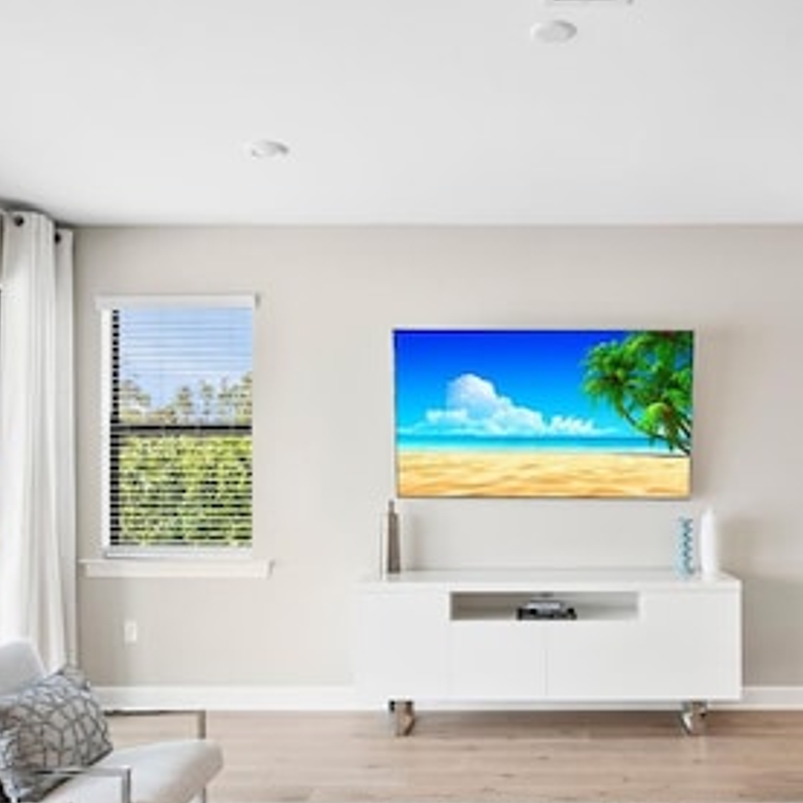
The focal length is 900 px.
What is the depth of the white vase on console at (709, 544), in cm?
453.1
